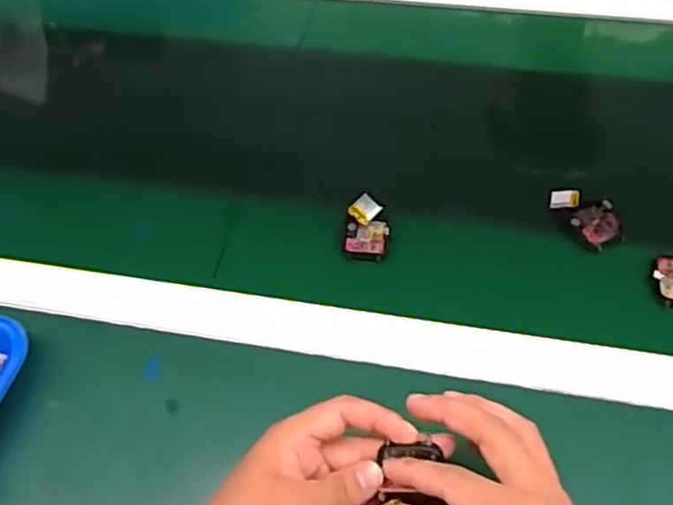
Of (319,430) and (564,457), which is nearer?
(319,430)

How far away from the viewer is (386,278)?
0.539m

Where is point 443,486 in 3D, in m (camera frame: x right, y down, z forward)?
(0.054, 0.118, 0.347)

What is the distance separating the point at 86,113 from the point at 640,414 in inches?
41.52

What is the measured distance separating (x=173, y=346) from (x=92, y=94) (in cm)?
83.5

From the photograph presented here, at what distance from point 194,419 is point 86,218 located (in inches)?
7.13

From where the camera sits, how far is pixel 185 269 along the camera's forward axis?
1.755ft

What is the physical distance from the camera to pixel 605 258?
1.717ft

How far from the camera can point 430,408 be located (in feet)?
1.237

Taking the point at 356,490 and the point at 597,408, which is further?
the point at 597,408

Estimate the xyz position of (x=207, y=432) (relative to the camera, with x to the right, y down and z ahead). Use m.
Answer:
(-0.100, 0.140, 0.540)

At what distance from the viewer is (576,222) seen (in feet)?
1.789

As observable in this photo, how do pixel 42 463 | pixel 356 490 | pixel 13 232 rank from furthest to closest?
1. pixel 13 232
2. pixel 42 463
3. pixel 356 490

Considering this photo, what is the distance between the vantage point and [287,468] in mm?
377

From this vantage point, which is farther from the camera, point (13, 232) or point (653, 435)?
point (13, 232)

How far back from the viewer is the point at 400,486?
0.367 metres

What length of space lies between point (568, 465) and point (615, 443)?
0.110ft

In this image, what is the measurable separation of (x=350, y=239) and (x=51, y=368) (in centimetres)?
23.8

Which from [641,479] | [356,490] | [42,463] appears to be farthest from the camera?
[42,463]

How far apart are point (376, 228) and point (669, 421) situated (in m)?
0.249

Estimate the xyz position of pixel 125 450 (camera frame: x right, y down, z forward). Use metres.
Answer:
(-0.156, 0.146, 0.511)

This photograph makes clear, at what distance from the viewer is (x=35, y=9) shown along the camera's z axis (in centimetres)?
105.3

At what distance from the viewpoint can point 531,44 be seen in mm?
891
